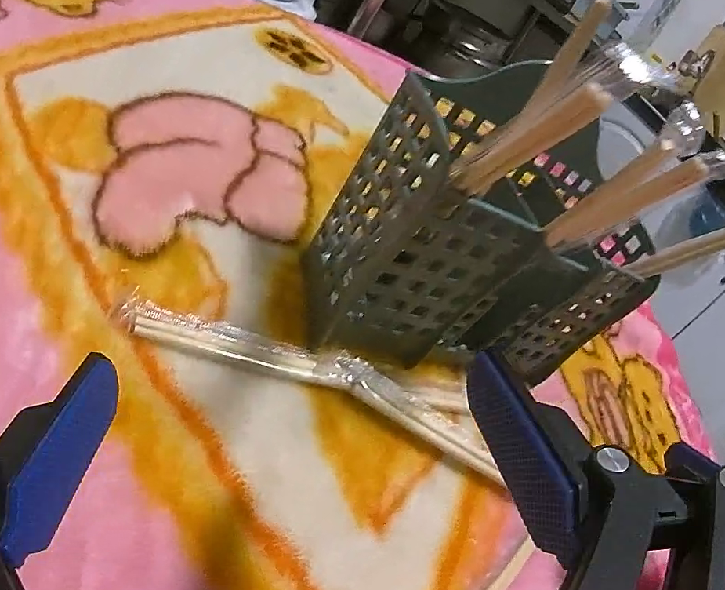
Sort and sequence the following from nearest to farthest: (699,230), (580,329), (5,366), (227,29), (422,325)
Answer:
1. (5,366)
2. (422,325)
3. (580,329)
4. (227,29)
5. (699,230)

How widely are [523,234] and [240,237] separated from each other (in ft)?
0.479

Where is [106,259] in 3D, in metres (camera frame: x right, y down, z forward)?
(-0.116, -0.014, 0.198)

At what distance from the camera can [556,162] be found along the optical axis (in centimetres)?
26.2

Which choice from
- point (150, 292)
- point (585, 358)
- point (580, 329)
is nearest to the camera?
point (150, 292)

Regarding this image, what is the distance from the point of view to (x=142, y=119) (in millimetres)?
267

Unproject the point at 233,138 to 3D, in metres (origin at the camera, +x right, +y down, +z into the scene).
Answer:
(-0.085, -0.105, 0.305)

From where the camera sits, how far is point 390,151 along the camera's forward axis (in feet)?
0.676

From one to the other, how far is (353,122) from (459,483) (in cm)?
31.2

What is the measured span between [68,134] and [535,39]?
183.3 centimetres

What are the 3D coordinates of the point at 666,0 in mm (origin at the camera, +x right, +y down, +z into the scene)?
(1387, -1173, 1491)

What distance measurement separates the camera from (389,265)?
0.652 feet

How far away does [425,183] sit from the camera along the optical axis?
17.6cm

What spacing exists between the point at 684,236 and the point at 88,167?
1.727 m

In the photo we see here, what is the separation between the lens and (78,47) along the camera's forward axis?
0.276 meters

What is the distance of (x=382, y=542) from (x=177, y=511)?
3.44 inches

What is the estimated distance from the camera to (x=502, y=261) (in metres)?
0.208

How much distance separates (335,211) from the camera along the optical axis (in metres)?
0.249

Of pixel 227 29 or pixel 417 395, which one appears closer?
pixel 417 395

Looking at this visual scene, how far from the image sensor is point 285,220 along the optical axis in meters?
0.282

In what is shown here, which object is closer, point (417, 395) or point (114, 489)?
point (114, 489)

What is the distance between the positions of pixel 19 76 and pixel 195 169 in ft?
0.457

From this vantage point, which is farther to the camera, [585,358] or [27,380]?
[585,358]
